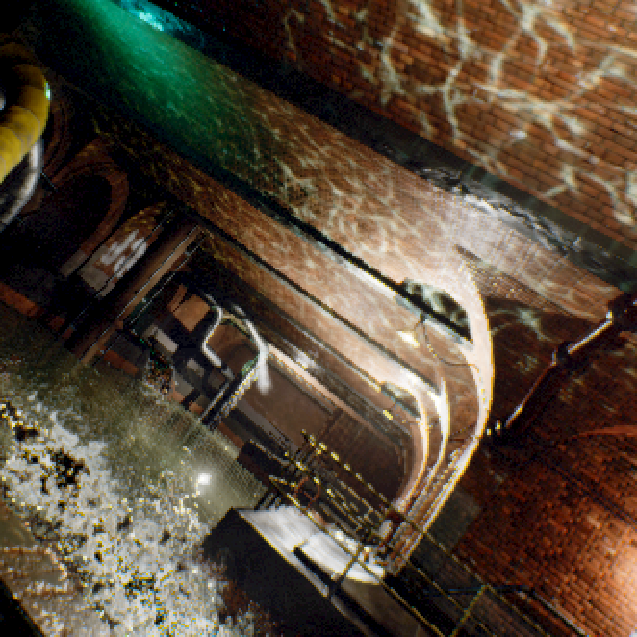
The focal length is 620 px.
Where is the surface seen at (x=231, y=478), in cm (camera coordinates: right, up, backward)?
(-466, -789, -3303)

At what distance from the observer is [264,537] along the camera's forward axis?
27.0ft

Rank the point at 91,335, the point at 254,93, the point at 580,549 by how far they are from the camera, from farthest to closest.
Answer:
the point at 91,335, the point at 580,549, the point at 254,93

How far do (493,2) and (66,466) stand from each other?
918 inches

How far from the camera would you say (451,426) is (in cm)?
1545

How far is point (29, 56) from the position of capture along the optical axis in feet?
19.1

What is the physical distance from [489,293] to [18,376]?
666 inches

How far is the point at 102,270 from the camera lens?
969 inches

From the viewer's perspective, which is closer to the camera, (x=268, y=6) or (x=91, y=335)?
(x=268, y=6)

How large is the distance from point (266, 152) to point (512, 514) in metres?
6.91

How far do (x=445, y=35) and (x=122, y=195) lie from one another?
19.0 meters

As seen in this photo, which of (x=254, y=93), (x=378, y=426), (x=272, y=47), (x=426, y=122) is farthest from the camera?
(x=378, y=426)

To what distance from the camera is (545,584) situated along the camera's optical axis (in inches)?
400

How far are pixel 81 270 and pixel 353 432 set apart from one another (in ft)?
60.1

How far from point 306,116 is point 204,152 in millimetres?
4634

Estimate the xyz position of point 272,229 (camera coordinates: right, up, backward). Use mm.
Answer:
(-1196, 2272, -15262)

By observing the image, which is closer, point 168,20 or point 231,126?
point 168,20

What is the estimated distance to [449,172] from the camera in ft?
22.0

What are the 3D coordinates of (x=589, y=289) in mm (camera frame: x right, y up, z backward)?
(3138, 433, -7960)

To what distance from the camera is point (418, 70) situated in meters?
6.01

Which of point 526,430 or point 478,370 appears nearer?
point 526,430

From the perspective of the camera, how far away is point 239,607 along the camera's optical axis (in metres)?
8.11

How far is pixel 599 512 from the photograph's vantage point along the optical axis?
1037cm
